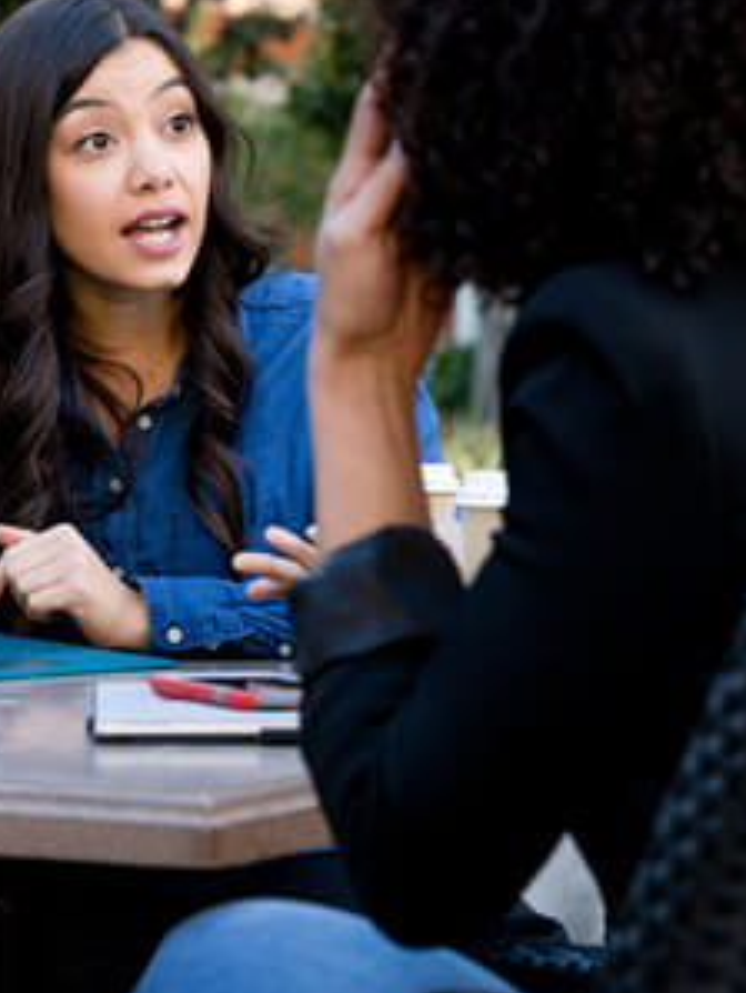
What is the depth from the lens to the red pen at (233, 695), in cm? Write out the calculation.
Edge pixels: (151, 691), (300, 697)
True size across the line of sight ~ 12.7 cm
Apparent size = sqrt((300 - 151)**2 + (697 - 691)**2) = 149 px
Focal length ~ 2580 px
Distance = focal length * true size / apparent size = 2580 * 12.7 / 149 = 219.9 cm
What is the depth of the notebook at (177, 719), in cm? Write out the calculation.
Edge pixels: (86, 711), (300, 712)
True size across the line of sight ~ 17.0 cm
Apparent size = sqrt((300 - 86)**2 + (712 - 711)**2) = 214 px
Distance = focal length * true size / apparent size = 2580 * 17.0 / 214 = 205.0 cm
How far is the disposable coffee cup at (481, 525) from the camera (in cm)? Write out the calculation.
Edge pixels: (469, 470), (469, 581)
True size across the line of sight ~ 11.3 cm
Apparent size = 581 - 470 = 111 px
Distance = focal length * true size / apparent size = 2580 * 11.3 / 111 = 262.6 cm
